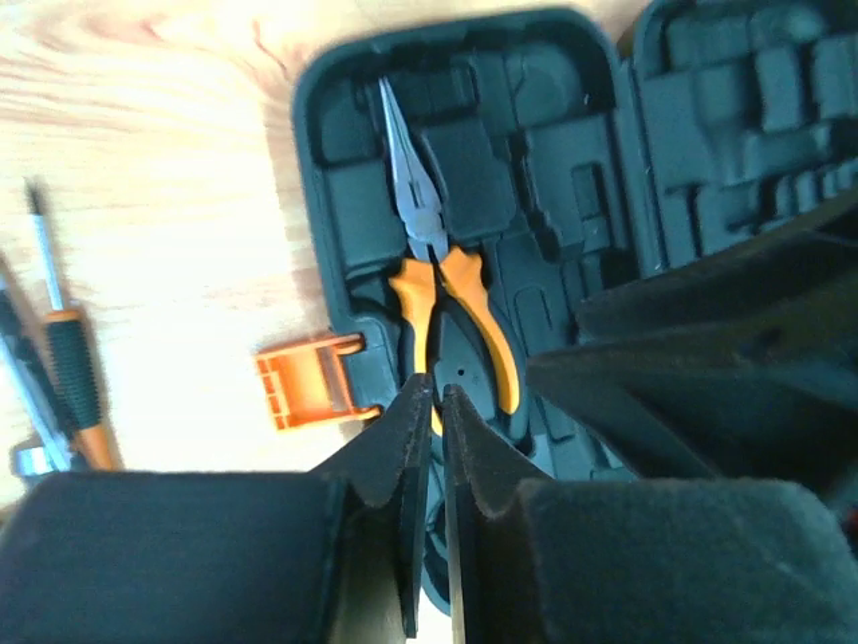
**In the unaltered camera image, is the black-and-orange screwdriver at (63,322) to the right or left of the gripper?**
left

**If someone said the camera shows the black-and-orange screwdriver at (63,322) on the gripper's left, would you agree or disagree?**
agree

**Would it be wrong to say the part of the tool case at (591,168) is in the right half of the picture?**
no

